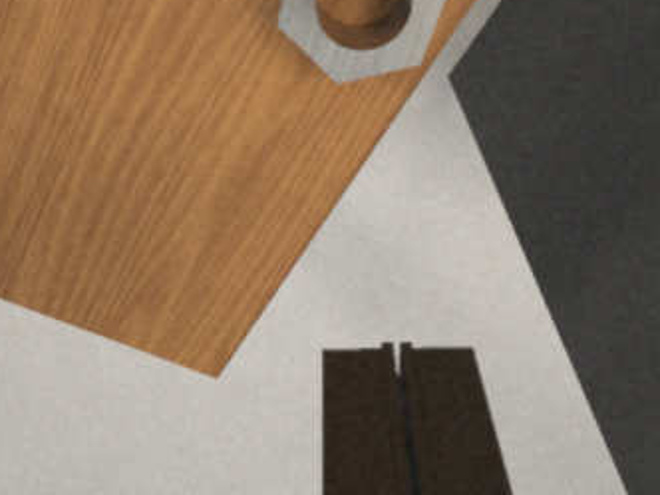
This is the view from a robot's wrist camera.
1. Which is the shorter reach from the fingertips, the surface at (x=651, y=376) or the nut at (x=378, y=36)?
the nut at (x=378, y=36)
